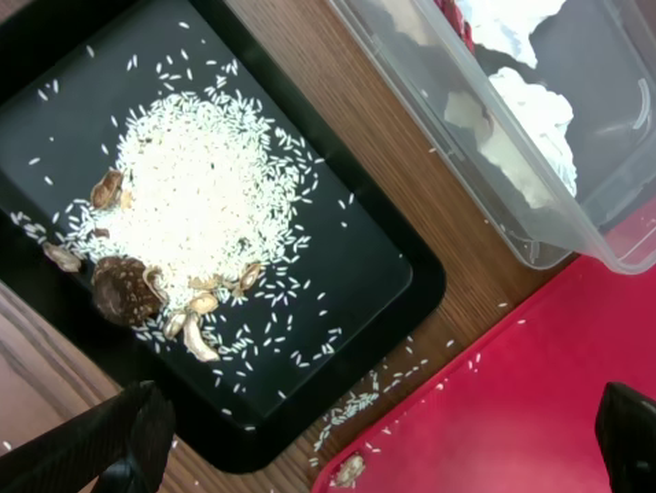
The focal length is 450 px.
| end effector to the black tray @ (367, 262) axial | 21 cm. |
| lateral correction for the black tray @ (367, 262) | Left. |
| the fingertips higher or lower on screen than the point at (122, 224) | Lower. |
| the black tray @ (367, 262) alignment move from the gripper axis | Left 1 cm / down 8 cm. |
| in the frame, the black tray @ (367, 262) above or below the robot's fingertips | Above. |
